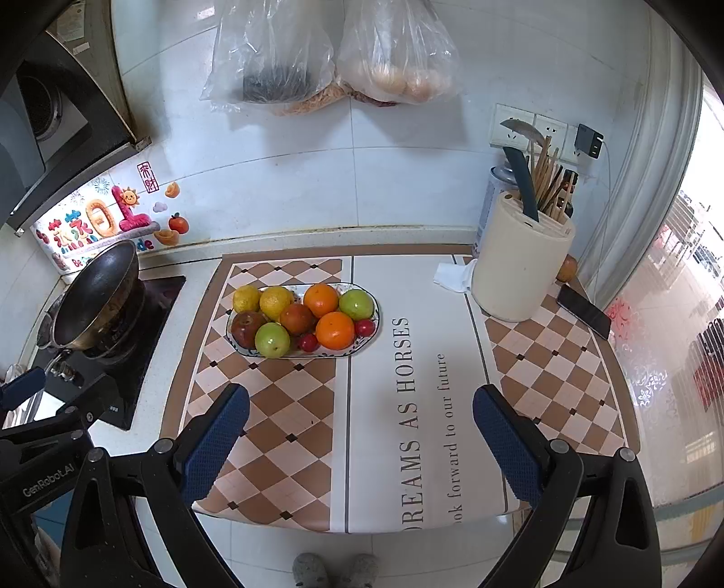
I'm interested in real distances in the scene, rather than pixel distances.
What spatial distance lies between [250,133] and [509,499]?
0.745 m

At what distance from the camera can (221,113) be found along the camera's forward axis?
376 millimetres

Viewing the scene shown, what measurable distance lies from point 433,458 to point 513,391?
17.3cm

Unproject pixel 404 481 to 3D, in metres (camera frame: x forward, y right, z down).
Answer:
(0.325, 0.061, 0.238)

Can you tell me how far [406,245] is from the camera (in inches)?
24.74

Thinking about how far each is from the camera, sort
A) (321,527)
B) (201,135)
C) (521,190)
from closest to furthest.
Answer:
(321,527)
(521,190)
(201,135)

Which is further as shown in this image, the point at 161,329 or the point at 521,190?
the point at 161,329

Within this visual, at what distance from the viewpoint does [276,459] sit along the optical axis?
351 millimetres

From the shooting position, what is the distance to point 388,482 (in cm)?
32.6

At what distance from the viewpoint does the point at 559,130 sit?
37.0 centimetres

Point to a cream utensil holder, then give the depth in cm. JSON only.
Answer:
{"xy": [521, 267], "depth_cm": 38.8}

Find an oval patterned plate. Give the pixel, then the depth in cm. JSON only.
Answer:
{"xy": [373, 331], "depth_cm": 45.0}

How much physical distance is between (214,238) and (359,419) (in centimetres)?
54.4

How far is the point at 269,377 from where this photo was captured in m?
0.436

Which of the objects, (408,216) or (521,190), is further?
(408,216)

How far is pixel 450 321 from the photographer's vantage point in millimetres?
491

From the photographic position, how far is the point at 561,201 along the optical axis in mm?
370

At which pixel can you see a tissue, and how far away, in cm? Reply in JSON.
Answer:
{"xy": [453, 277], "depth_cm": 54.6}

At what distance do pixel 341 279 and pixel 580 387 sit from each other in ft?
1.717

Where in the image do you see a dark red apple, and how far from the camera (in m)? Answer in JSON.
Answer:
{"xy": [248, 322], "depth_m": 0.430}

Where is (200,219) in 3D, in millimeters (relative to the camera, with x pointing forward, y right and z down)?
(564, -380, -209)

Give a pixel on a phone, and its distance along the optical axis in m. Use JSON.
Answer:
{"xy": [583, 311], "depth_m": 0.472}
